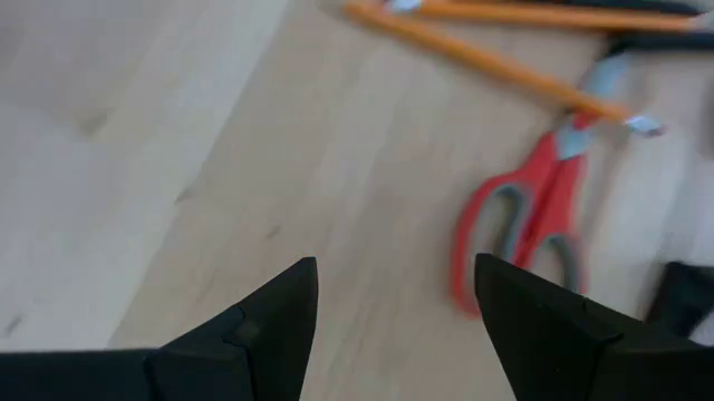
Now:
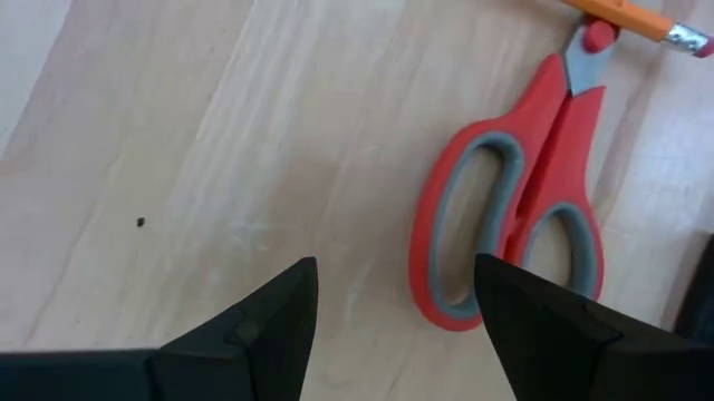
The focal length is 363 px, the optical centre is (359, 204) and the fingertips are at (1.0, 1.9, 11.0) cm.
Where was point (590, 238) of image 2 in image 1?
[577, 261]
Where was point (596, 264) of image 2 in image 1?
[581, 280]
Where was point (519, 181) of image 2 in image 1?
[526, 217]
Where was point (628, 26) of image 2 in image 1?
[602, 115]
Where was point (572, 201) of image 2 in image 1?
[564, 233]
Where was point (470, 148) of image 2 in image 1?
[492, 194]
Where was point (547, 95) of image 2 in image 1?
[545, 159]
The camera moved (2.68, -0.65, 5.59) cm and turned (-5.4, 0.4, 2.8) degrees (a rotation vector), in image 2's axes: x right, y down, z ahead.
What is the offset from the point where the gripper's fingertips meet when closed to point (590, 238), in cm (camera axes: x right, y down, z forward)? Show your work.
In image 1: (577, 261)
Lens distortion: small
Corrected for the turn = (577, 261) rotated by (5.4, -0.4, -2.8) degrees = (573, 216)
Shift in y = 216 - 238 = -22 px
Pixels from centre = 216 - 204 = 12 px
Depth = (focal length * move down - pixels from centre * move ahead) / shift = (363 * (-0.65) - 12 * 5.59) / (-22) = (-235.95 - 67.08) / (-22) = -303.03 / (-22) = 13.8 cm
Right of the camera = (x - centre x) * depth / focal length = (590 - 359) * 13.8 / 363 = 8.8 cm
Down from the camera = (y - centre y) * depth / focal length = (238 - 204) * 13.8 / 363 = 1.3 cm
Offset = (right, down, depth) - fingertips = (8.8, 1.3, 13.8) - (1.0, 1.9, 11.0) = (7.8, -0.6, 2.8) cm
Between the fingers? no
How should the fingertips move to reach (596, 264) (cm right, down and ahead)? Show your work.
In image 1: (581, 280)
Lens distortion: small
Corrected for the turn = (581, 280) rotated by (5.4, -0.4, -2.8) degrees = (577, 234)
Shift in y = 234 - 264 = -30 px
Pixels from centre = 234 - 204 = 30 px
Depth = (focal length * move down - pixels from centre * move ahead) / shift = (363 * (-0.65) - 30 * 5.59) / (-30) = (-235.95 - 167.7) / (-30) = -403.65 / (-30) = 13.5 cm
Right of the camera = (x - centre x) * depth / focal length = (596 - 359) * 13.5 / 363 = 8.8 cm
Down from the camera = (y - centre y) * depth / focal length = (264 - 204) * 13.5 / 363 = 2.2 cm
Offset = (right, down, depth) - fingertips = (8.8, 2.2, 13.5) - (1.0, 1.9, 11.0) = (7.8, 0.3, 2.5) cm
Between the fingers? no
